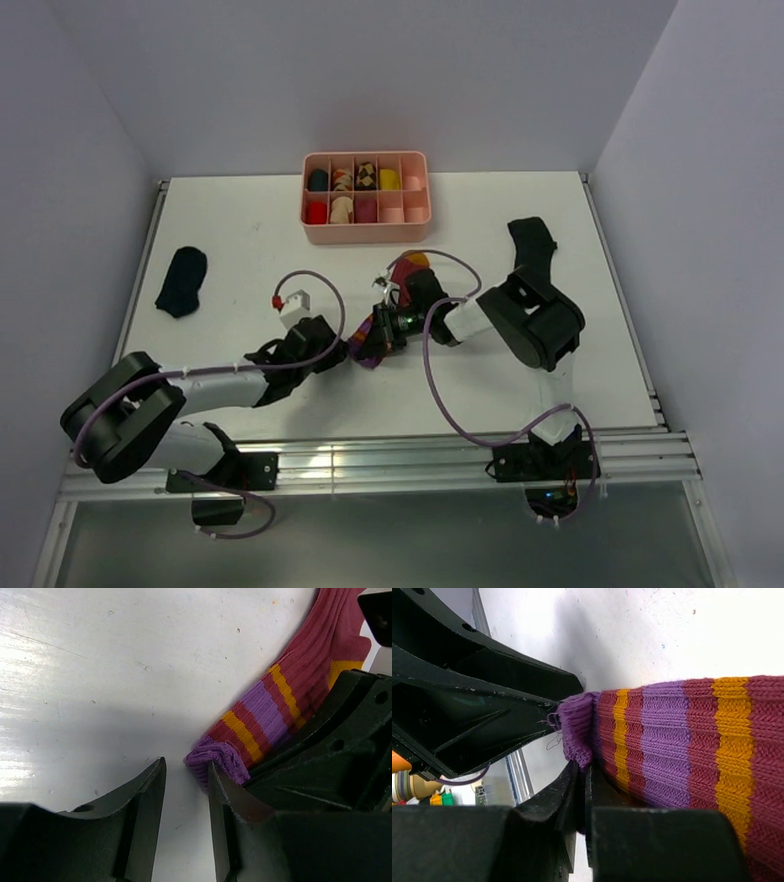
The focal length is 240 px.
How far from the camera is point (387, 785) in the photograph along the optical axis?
0.134 m

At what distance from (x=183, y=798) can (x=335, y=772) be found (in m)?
0.099

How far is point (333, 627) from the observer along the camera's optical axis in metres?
0.210

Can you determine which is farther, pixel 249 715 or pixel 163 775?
pixel 249 715

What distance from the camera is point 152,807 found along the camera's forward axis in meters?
0.105

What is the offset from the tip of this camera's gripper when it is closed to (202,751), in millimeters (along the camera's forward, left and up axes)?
(8, -11, 8)

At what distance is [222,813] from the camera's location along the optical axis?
0.071 meters

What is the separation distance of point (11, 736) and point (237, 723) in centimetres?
13.1

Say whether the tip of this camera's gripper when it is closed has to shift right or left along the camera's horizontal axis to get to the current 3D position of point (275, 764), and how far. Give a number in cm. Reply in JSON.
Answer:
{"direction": "right", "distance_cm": 6.0}

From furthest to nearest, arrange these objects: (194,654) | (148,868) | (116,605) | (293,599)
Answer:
(293,599), (194,654), (116,605), (148,868)

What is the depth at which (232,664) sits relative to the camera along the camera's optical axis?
17.1 cm

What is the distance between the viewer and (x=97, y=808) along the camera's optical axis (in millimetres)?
74

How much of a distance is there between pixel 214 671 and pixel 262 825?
139 mm

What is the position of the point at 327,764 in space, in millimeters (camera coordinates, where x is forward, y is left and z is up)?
(144, -80, -17)

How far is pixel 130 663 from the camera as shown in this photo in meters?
0.136

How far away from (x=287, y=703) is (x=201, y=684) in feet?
0.249

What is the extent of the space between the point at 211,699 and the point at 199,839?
103 mm

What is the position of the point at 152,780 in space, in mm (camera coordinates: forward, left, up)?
(106, 19, -20)

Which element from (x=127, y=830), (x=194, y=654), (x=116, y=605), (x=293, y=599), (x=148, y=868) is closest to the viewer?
(x=127, y=830)

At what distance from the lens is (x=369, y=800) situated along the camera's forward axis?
0.140 meters

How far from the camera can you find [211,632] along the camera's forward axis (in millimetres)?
159

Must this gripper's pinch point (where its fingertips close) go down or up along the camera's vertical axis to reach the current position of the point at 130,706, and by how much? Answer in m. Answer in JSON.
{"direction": "up", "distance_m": 0.035}

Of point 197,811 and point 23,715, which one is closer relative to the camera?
point 23,715

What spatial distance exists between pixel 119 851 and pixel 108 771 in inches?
3.18

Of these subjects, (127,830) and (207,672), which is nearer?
(127,830)

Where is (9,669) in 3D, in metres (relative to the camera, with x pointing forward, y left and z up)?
(0.108, 0.085, 0.031)

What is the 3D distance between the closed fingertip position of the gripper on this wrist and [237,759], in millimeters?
37
